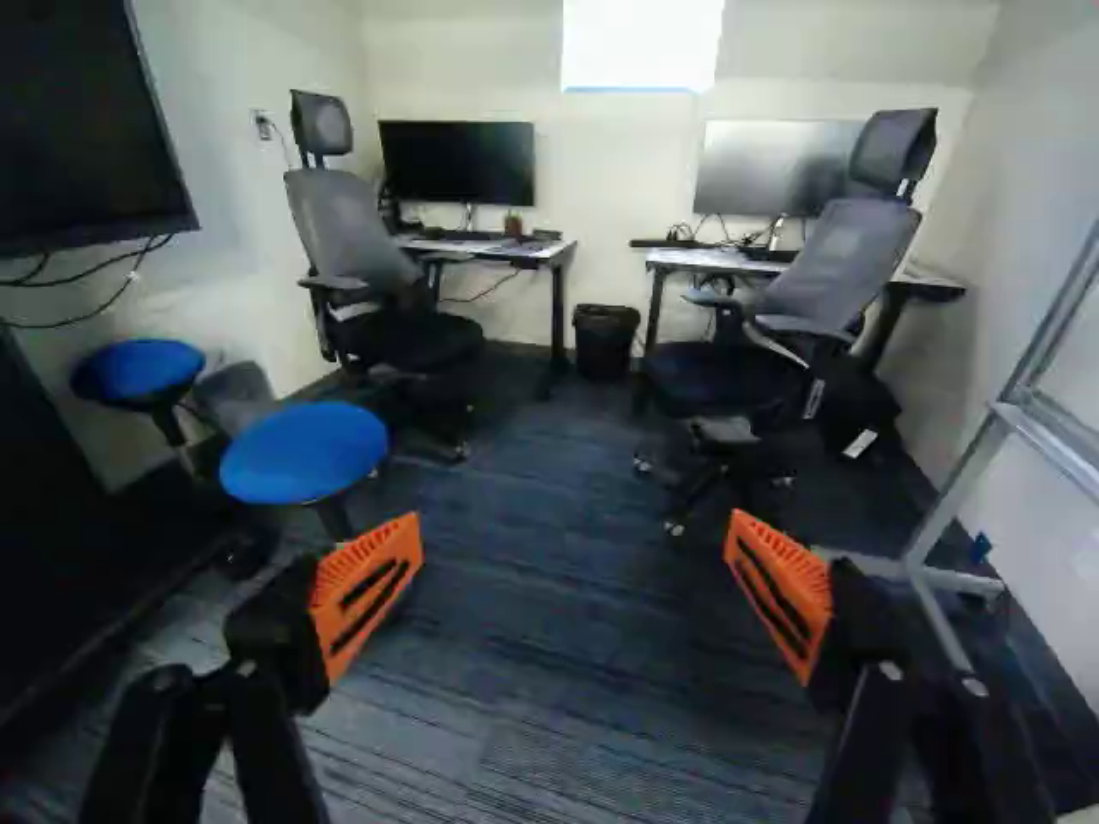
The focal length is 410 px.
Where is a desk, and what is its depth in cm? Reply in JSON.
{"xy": [491, 249], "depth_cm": 197.4}
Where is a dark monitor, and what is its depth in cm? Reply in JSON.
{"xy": [459, 163], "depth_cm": 207.2}
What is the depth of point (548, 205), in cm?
226.3
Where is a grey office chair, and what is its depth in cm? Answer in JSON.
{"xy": [351, 234], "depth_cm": 151.5}
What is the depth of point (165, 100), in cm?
131.6
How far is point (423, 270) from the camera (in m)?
1.794
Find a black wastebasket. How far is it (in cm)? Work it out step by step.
Location: (605, 344)
Opposite edges: (576, 342), (632, 342)
Apparent size = 632 - 576 = 56 px
Physical size ≈ 32.3 cm
Depth = focal length * physical size / apparent size = 410 * 32.3 / 56 = 236.5 cm
